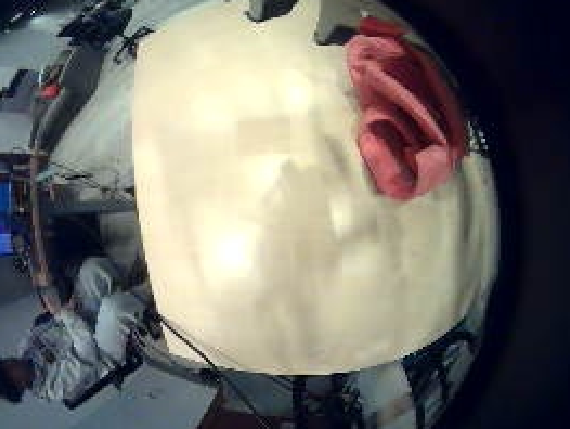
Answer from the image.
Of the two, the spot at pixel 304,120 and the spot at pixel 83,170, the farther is the spot at pixel 83,170.
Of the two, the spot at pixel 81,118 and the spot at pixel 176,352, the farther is the spot at pixel 81,118.
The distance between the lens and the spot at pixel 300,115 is 7.6 in.
